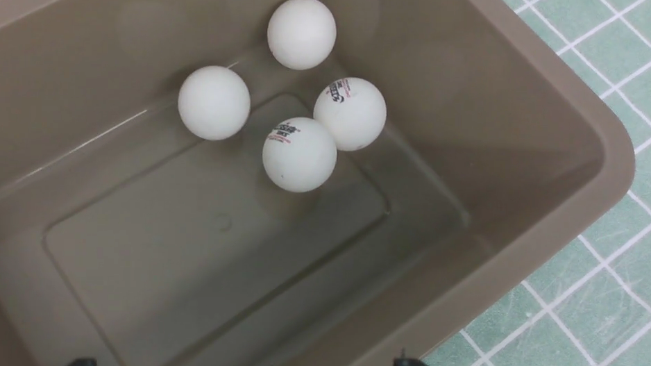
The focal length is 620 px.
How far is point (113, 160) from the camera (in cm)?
35.3
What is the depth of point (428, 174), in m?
0.366
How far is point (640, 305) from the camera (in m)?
0.349
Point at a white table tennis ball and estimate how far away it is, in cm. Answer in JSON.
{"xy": [300, 153], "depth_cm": 32.3}
